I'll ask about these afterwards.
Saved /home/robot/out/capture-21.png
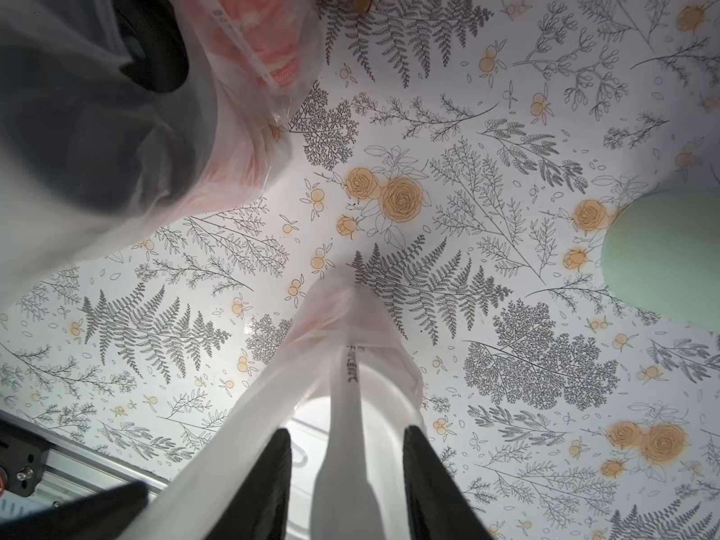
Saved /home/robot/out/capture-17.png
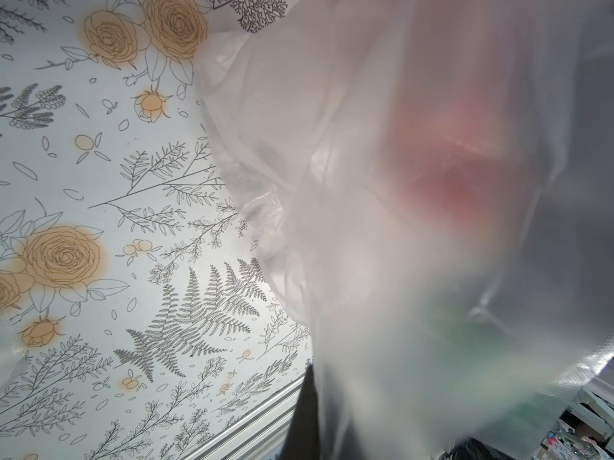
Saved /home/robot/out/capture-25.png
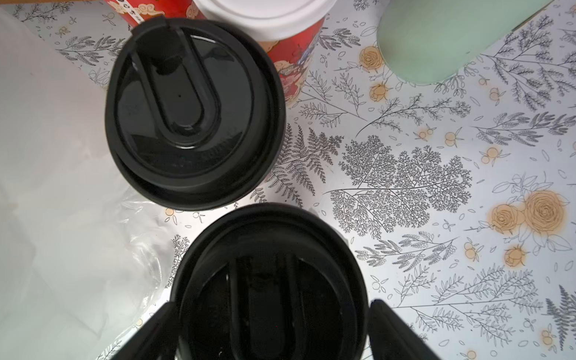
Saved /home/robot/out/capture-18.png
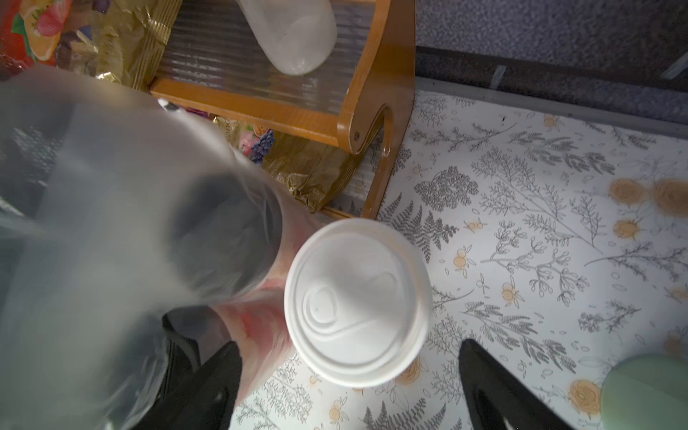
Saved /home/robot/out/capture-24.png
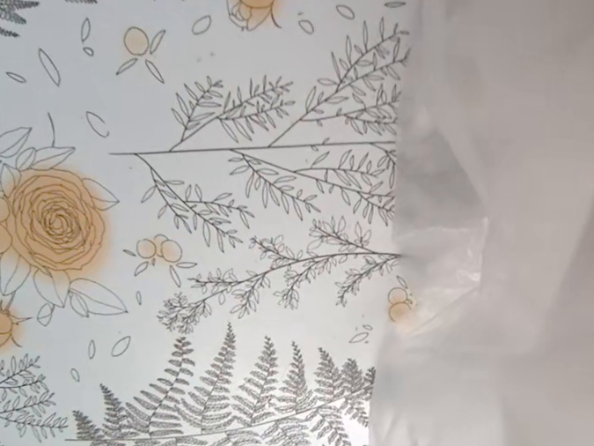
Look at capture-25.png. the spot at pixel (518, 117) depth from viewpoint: 297 mm
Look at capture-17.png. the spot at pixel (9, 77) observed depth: 154 mm
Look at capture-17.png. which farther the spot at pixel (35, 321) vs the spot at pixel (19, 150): the spot at pixel (35, 321)
